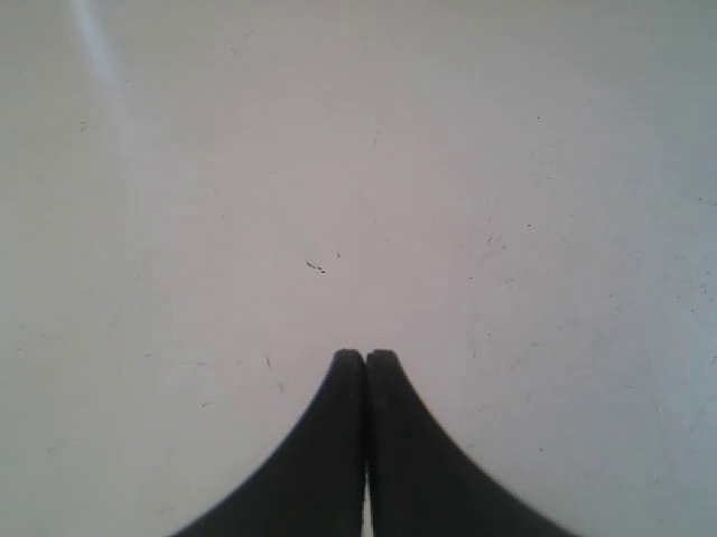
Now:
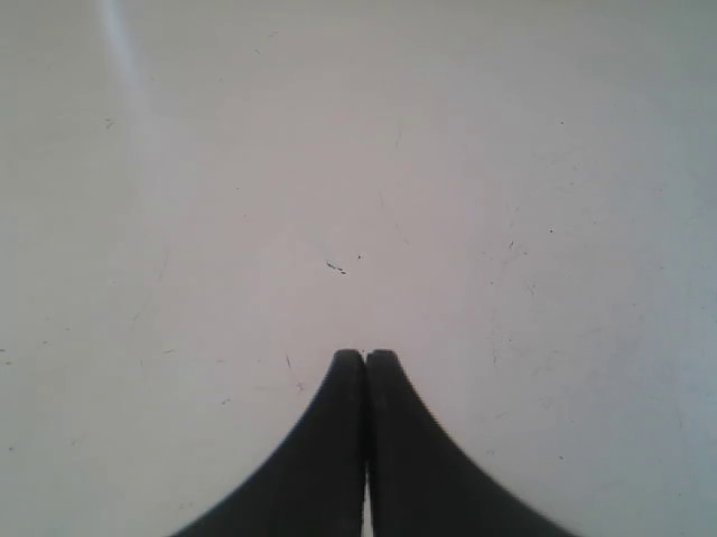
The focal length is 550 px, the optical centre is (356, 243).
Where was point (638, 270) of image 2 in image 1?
[614, 261]
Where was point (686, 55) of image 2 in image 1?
[658, 49]
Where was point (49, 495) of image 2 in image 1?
[28, 504]
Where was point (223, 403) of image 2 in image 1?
[203, 406]
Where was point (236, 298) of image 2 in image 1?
[216, 300]
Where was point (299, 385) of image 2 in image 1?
[280, 385]
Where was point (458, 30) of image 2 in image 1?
[434, 28]
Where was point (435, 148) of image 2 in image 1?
[413, 145]
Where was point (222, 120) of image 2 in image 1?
[198, 121]
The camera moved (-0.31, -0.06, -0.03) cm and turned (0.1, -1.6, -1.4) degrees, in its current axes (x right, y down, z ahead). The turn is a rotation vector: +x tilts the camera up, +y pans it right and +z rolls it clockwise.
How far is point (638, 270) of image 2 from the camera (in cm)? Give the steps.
In image 1: (614, 261)
Lens distortion: small
Without the rotation = (614, 261) rotated by (-0.1, 1.6, 1.4) degrees = (632, 269)
Shift in x = 632 − 638 = -6 px, too small to triangulate
Depth ≈ 32.4 cm
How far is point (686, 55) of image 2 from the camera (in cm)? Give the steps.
In image 1: (658, 49)
Lens distortion: small
Without the rotation = (658, 49) rotated by (-0.1, 1.6, 1.4) degrees = (683, 55)
Shift in x = 683 − 686 = -3 px, too small to triangulate
Depth ≈ 53.3 cm
